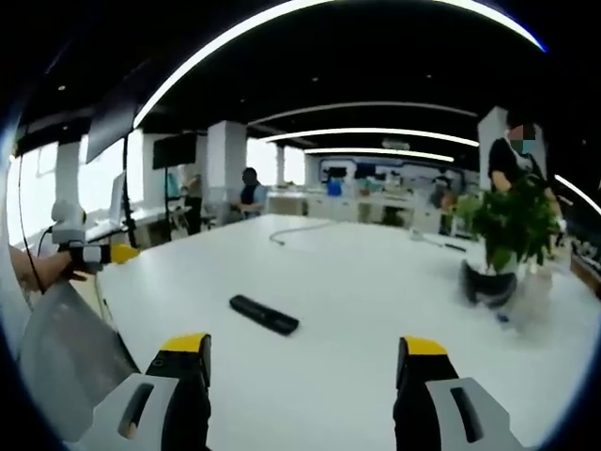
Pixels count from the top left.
Say the depth of the surface at column 437, row 134.
A. 13.11 m
B. 6.40 m
C. 26.83 m
D. 3.13 m
D
Is the surface at column 458, row 335 less than 0.14 m from the camera?
A. Yes
B. No
B
Please determine how far apart the surface at column 458, row 335 and the surface at column 146, row 164 are.
A. 4.09 m
B. 18.23 m
C. 1.94 m
D. 8.64 m
A
Can you estimate how far the surface at column 307, row 350 is from the surface at column 345, row 195?
A. 1.68 m
B. 3.26 m
B
Let me know the depth of the surface at column 146, row 164.
A. 1.56 m
B. 4.12 m
C. 0.96 m
D. 2.53 m
D
Based on this photo, what's the distance between the surface at column 437, row 134 and the surface at column 154, row 137?
A. 8.44 m
B. 3.87 m
C. 5.72 m
D. 12.47 m
C
Depth of the surface at column 154, row 137 from the viewer?
A. 4.01 m
B. 2.53 m
B
